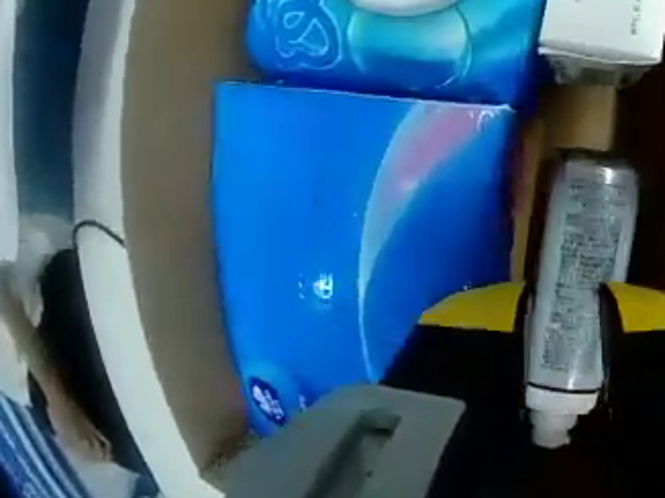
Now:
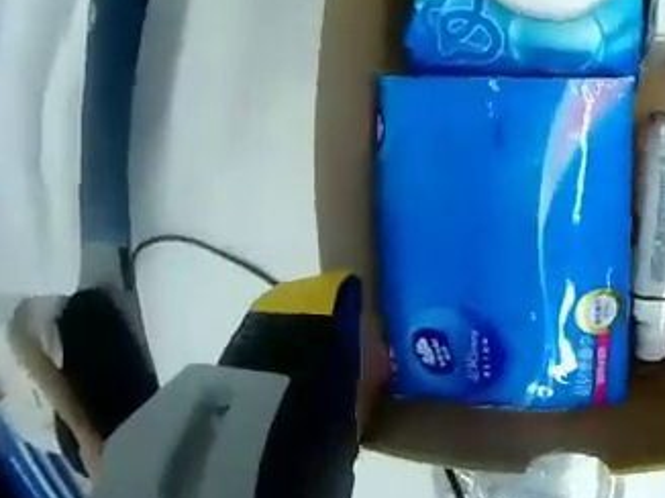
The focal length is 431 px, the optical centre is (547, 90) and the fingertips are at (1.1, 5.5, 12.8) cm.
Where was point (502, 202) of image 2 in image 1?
[324, 256]
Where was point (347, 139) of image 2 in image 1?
[176, 153]
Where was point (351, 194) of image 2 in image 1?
[188, 217]
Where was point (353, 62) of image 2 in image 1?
[193, 60]
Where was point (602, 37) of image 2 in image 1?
[469, 42]
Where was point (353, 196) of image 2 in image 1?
[193, 219]
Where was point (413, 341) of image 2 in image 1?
[249, 387]
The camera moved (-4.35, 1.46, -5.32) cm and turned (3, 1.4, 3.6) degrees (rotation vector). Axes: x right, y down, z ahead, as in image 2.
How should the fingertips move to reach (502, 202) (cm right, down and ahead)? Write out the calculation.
Same point in image 1: (324, 256)
Lens distortion: too large to triangulate
Estimated depth ≈ 14.6 cm
Right of the camera = (x - centre x) × depth / focal length = (502 - 547) × 14.6 / 431 = -1.5 cm
Down from the camera = (y - centre y) × depth / focal length = (202 - 90) × 14.6 / 431 = 3.8 cm
Offset = (right, down, depth) - fingertips = (-1.5, 3.8, 14.6) - (1.1, 5.5, 12.8) = (-2.6, -1.7, 1.8) cm
Between the fingers? no
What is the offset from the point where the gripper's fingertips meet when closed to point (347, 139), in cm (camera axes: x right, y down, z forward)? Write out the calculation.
Same point in image 1: (176, 153)
Lens distortion: too large to triangulate
Estimated depth ≈ 13.9 cm
Right of the camera ≈ -7.0 cm
Down from the camera ≈ 1.7 cm
Offset = (right, down, depth) - fingertips = (-7.0, 1.7, 13.9) - (1.1, 5.5, 12.8) = (-8.1, -3.8, 1.1) cm
Between the fingers? no
